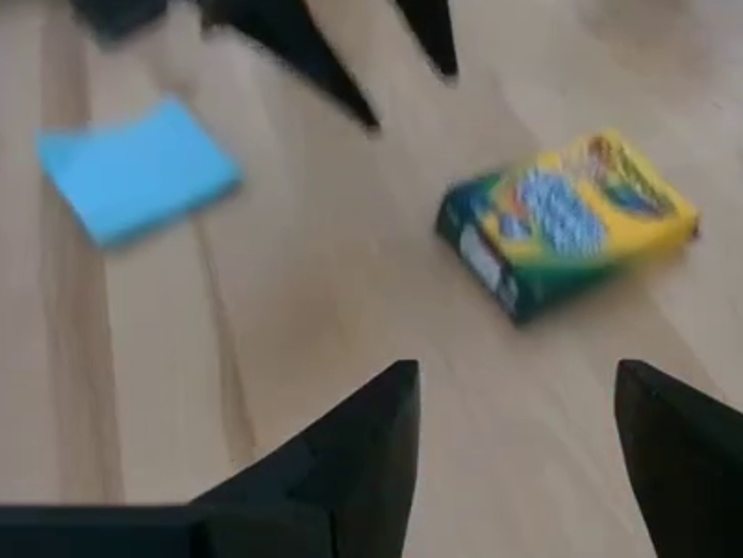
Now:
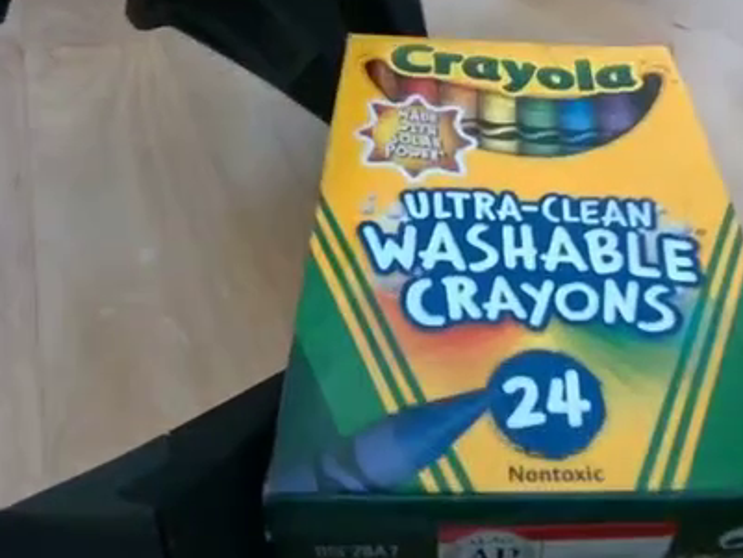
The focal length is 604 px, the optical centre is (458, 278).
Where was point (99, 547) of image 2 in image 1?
on the gripper
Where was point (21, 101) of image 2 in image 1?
hidden
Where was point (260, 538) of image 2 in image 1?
on the gripper
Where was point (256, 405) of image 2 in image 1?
on the gripper
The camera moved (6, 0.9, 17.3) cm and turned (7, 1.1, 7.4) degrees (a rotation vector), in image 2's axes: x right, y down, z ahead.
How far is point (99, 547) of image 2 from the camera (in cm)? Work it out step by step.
Same point in image 1: it moves with the camera, so can't triangulate
Depth ≈ 5.1 cm
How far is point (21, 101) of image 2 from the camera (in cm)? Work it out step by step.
Same point in image 1: hidden, so can't triangulate
Depth ≈ 19.0 cm
